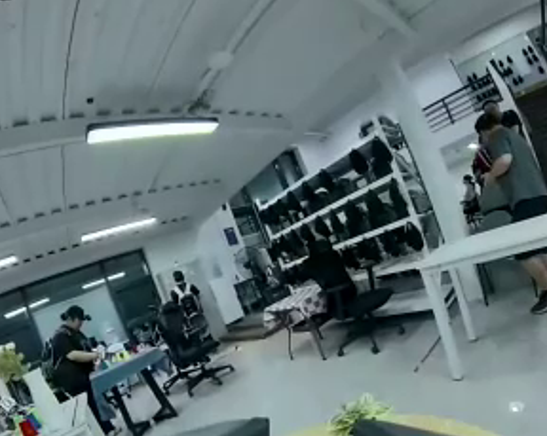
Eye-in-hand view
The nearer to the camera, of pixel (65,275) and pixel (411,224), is pixel (411,224).
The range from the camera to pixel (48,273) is 4.5m.
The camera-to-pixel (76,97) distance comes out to 2.2m.
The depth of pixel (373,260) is 2.9m.
